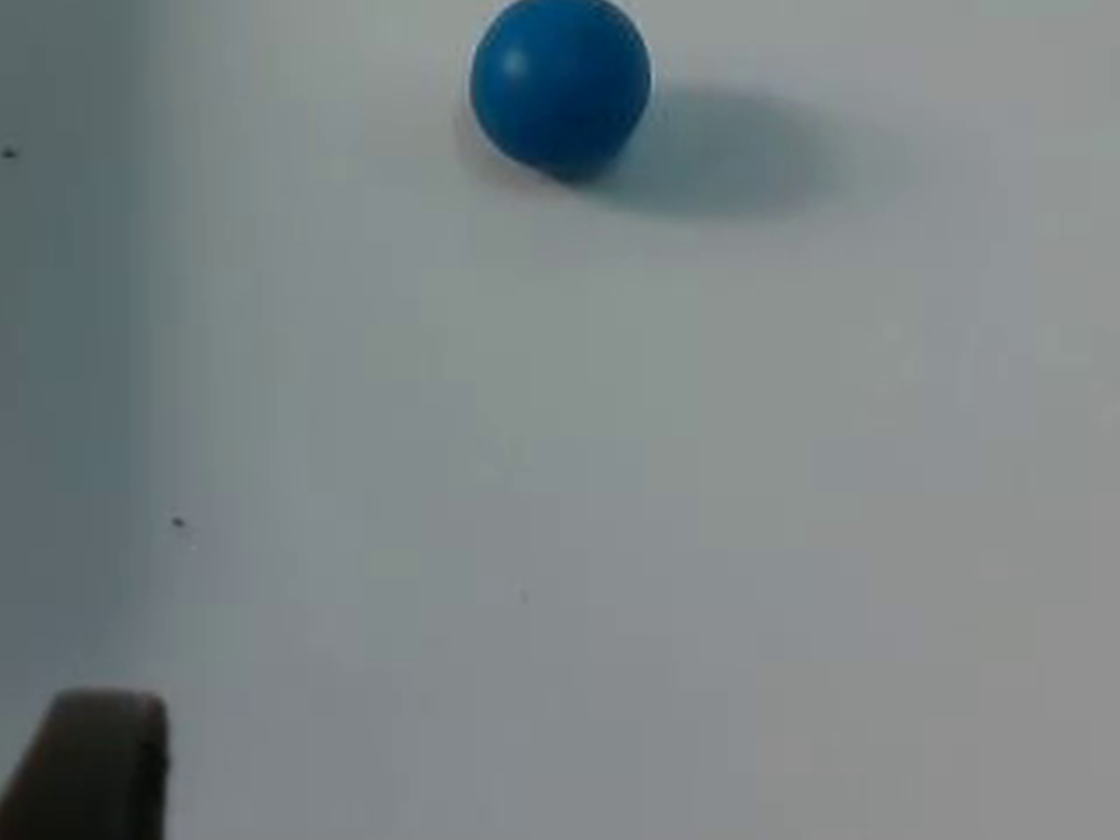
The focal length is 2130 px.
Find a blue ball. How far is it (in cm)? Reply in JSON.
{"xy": [558, 71], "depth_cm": 49.6}
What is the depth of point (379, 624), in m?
0.445
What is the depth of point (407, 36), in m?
0.560
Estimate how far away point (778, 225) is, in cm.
51.1
